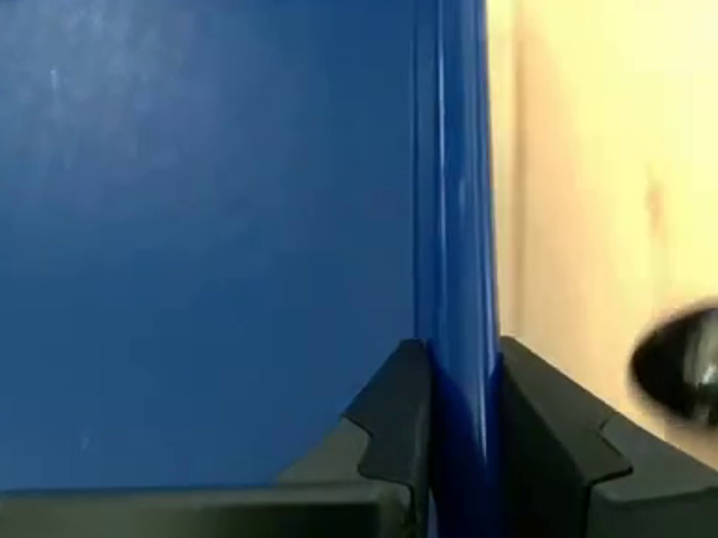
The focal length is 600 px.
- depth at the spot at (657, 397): 16.7 centimeters
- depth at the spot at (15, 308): 15.0 centimeters
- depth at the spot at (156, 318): 13.6 centimeters
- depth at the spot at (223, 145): 13.8 centimeters
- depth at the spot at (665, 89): 19.7 centimeters
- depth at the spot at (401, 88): 13.1 centimeters
